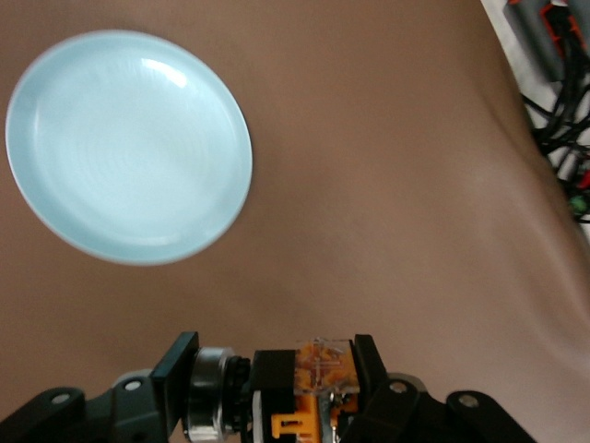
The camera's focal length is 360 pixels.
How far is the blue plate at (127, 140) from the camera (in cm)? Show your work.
True size ~ 18.8 cm
Opposite edges: (128, 31), (128, 263)
Apparent size = 263 - 31 = 232 px
Depth = focal length * true size / apparent size = 360 * 18.8 / 232 = 29.2 cm
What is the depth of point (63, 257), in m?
0.322
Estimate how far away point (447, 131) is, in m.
0.363
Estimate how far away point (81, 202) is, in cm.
30.5
